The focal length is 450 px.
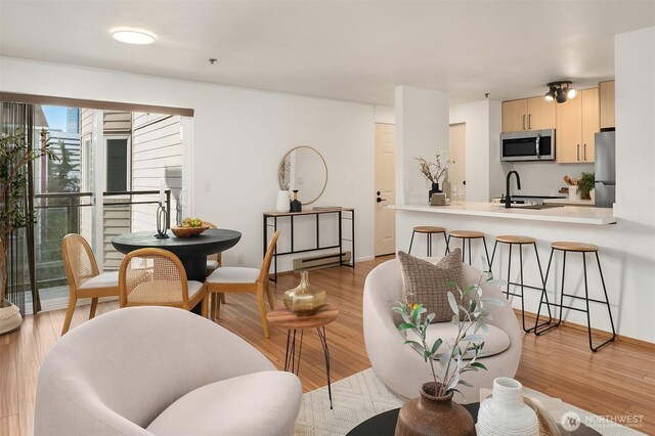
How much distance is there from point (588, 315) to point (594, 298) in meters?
0.37

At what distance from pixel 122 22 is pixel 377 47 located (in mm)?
1977

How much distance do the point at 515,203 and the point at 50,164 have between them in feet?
15.7

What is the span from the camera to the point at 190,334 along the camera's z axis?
5.95 feet

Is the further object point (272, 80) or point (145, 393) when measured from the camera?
point (272, 80)

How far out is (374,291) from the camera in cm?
255

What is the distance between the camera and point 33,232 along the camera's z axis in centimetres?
417

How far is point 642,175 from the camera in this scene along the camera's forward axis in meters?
3.38

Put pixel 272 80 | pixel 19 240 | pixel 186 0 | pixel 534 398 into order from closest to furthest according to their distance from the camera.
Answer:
pixel 534 398, pixel 186 0, pixel 19 240, pixel 272 80

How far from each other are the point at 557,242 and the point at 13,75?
16.3 feet

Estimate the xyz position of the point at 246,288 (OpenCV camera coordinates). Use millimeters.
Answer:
(-655, 564, 3613)

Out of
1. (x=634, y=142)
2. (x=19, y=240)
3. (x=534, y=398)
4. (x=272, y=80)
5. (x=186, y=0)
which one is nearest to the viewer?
(x=534, y=398)

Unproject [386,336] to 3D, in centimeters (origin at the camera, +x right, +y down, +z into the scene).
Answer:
(30, 61, 233)

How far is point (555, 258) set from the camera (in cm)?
395

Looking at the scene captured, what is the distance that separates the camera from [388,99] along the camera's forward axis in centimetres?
630

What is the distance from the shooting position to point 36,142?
4.25 metres

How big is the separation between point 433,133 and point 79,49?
3.90m

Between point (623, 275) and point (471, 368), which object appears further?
point (623, 275)

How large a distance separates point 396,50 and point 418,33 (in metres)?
0.47

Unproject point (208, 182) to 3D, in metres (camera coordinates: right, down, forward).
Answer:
(-1.37, -0.41, 5.16)

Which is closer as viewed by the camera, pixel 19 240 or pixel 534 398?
pixel 534 398

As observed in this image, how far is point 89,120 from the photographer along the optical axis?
465cm

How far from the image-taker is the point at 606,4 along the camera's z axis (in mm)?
2908
